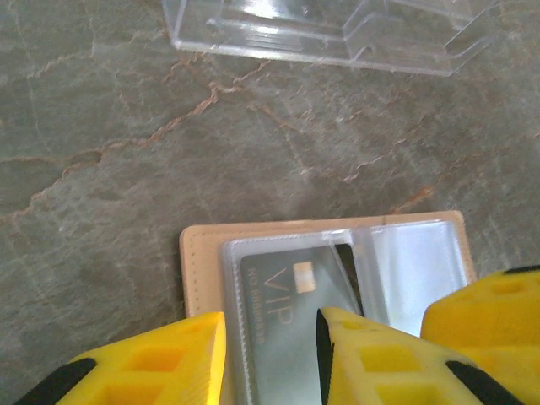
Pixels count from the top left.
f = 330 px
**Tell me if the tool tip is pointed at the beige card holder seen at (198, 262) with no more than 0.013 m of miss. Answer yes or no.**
No

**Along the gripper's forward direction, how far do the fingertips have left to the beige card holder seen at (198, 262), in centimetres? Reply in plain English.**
Counting only the direction the gripper points, the beige card holder seen at (198, 262) is ahead of the jaw tips by 2.9 cm.

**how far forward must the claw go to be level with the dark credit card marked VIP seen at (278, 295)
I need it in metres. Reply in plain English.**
Only counting the approach direction, the dark credit card marked VIP seen at (278, 295) is forward of the fingertip plane by 0.031 m.

